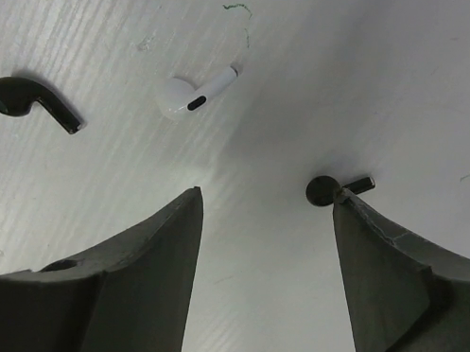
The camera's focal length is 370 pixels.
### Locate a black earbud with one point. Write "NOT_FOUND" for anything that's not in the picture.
(30,102)

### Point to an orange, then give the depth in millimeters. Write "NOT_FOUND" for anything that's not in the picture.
NOT_FOUND

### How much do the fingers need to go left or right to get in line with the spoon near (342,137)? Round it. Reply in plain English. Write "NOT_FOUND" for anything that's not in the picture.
NOT_FOUND

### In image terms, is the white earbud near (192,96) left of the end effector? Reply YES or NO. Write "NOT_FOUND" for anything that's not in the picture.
YES

